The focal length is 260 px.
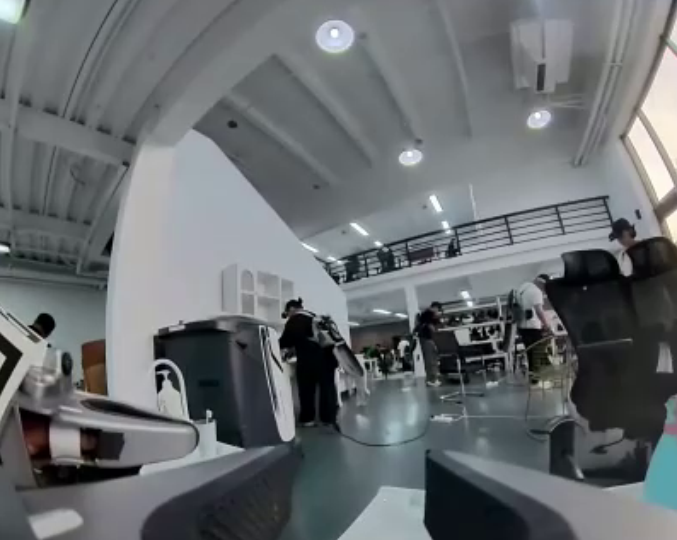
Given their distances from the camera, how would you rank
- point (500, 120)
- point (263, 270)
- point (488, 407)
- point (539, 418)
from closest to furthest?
point (539, 418) < point (488, 407) < point (263, 270) < point (500, 120)

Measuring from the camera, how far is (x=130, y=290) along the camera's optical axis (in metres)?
1.258

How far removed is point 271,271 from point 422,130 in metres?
5.111

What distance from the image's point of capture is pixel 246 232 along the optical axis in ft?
11.017

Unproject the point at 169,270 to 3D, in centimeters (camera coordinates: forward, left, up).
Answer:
(223.5, 158.5, 5.4)

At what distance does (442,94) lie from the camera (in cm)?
501.2

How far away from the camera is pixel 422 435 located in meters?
1.838

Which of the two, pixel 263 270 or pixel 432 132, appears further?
pixel 432 132

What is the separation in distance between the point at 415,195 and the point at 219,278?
223.31 inches

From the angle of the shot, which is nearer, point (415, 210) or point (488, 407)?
point (488, 407)

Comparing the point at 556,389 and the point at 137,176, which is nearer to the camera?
the point at 137,176

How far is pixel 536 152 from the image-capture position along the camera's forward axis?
5.180m

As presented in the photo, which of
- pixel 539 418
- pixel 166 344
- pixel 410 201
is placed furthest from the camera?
pixel 410 201

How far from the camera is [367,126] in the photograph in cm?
606.5

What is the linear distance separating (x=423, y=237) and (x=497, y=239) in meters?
1.905

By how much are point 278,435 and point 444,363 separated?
97.49 inches

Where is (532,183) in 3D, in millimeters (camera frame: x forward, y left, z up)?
(5285, -4550, 2292)

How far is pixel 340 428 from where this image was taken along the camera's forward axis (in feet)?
7.641

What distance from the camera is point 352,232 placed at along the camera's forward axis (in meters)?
8.668

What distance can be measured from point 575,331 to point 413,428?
1.798m

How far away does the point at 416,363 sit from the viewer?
5496 millimetres

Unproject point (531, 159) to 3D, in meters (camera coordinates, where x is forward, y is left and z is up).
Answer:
(5.243, -4.497, 2.877)

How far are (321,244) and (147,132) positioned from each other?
7.599m
